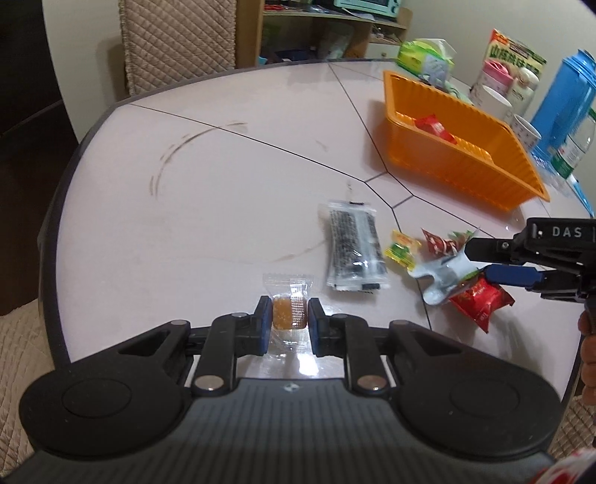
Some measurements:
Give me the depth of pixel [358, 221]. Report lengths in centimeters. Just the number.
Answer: 23.9
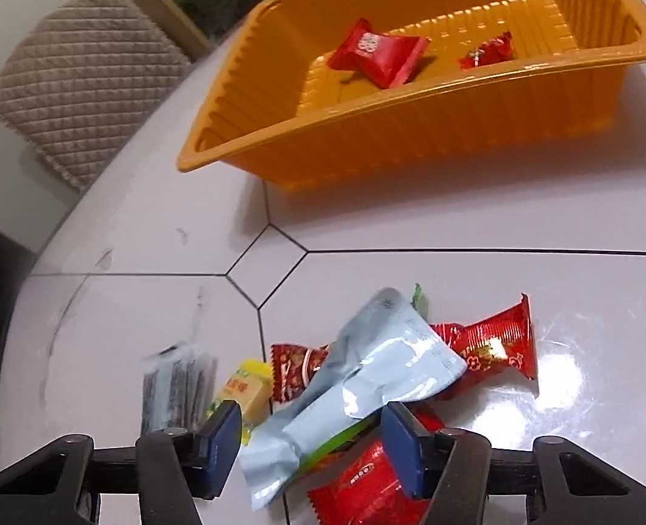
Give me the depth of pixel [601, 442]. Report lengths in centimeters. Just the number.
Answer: 14.2
